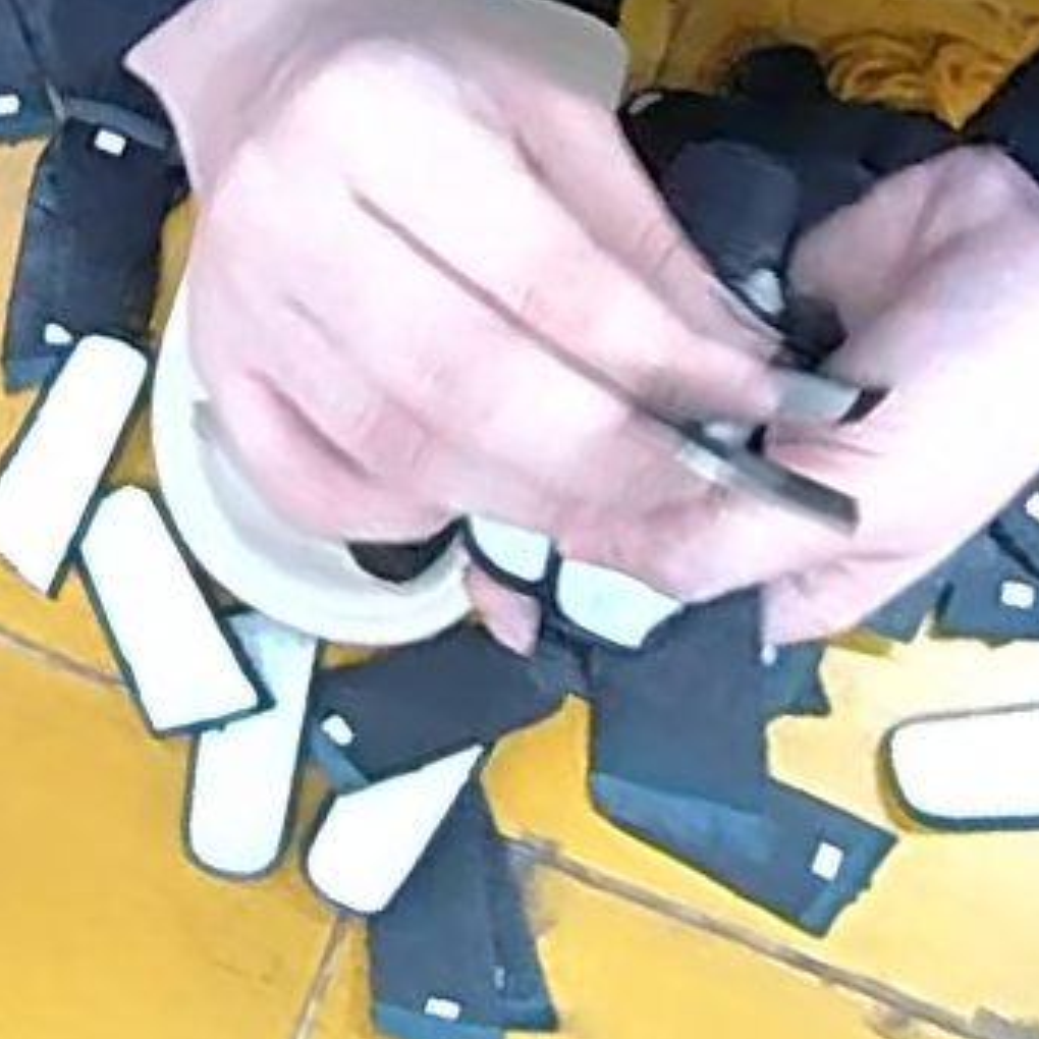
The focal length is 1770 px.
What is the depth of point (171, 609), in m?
0.487
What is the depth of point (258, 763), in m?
0.474
